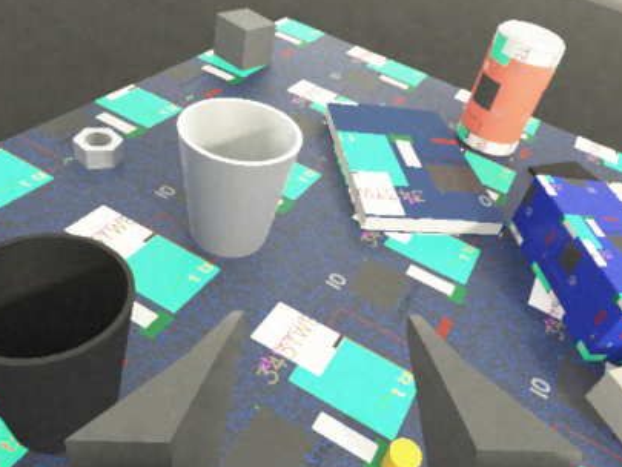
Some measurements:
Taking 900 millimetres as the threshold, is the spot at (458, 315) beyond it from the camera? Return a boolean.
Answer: false
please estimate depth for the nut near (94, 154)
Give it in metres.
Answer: 0.426 metres
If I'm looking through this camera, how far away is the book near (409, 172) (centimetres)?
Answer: 48.9 centimetres
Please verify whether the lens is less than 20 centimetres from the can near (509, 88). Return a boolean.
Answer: false
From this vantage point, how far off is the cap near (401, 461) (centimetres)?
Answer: 27.8 centimetres
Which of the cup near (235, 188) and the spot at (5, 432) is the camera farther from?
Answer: the cup near (235, 188)
